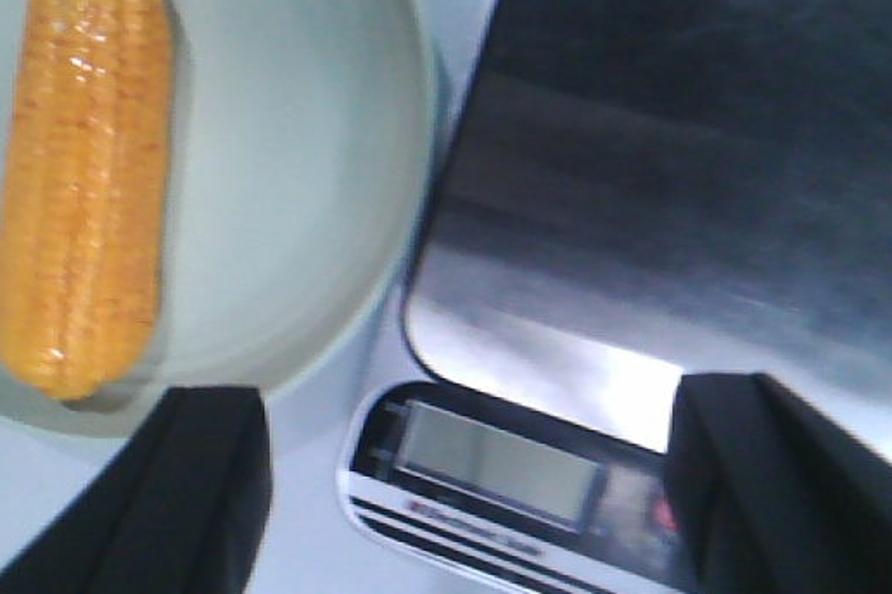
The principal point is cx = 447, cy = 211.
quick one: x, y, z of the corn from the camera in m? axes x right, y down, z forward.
(-0.103, 0.021, 0.237)
